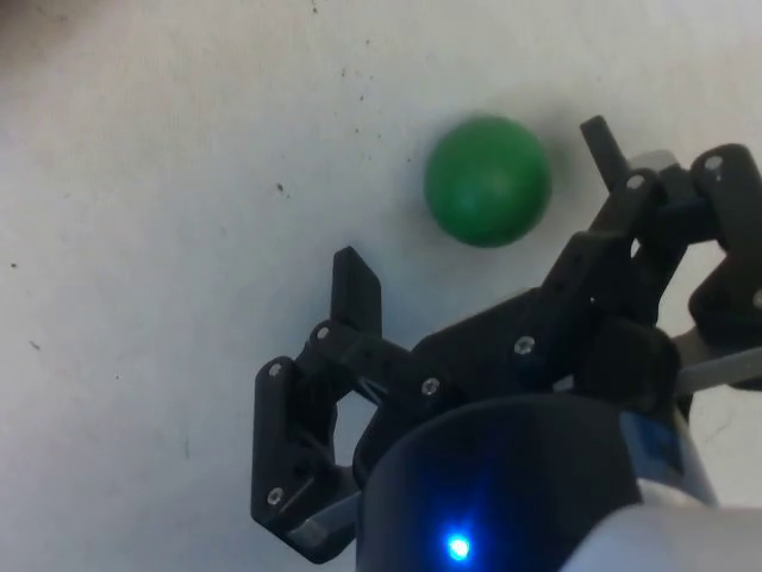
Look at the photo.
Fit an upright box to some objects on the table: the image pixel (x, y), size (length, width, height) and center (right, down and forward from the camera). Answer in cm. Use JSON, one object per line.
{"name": "green ball", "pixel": [487, 184], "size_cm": [3.9, 3.3, 4.4], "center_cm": [3.4, -4.0, 24.4]}

